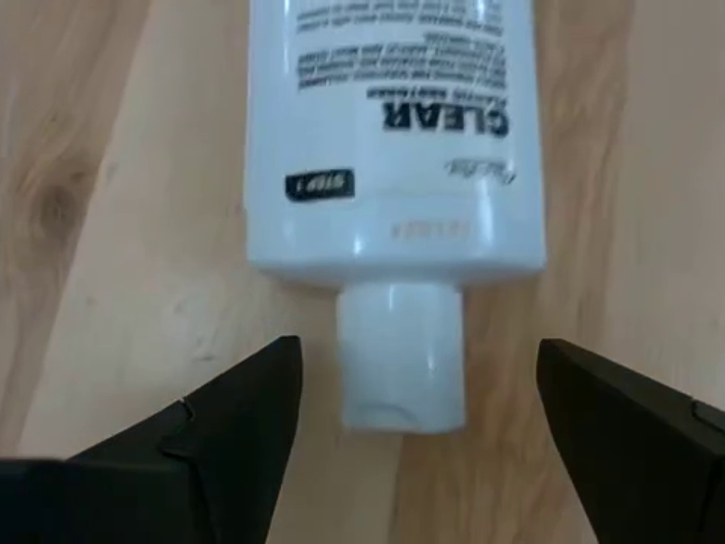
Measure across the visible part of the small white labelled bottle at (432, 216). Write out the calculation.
True span ≈ 6.0 cm
Edge pixels: (246, 216), (542, 216)
Span in the image = 542 - 246 = 296 px
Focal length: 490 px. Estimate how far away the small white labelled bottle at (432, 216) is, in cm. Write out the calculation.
Distance from the camera = focal length · true span / span in the image = 490 · 6.0 / 296 = 9.9 cm
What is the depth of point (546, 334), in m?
0.125
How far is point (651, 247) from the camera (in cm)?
13.2
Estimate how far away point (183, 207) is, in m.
0.122
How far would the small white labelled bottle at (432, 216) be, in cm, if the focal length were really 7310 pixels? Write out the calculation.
Distance from the camera = focal length · true span / span in the image = 7310 · 6.0 / 296 = 148.2 cm
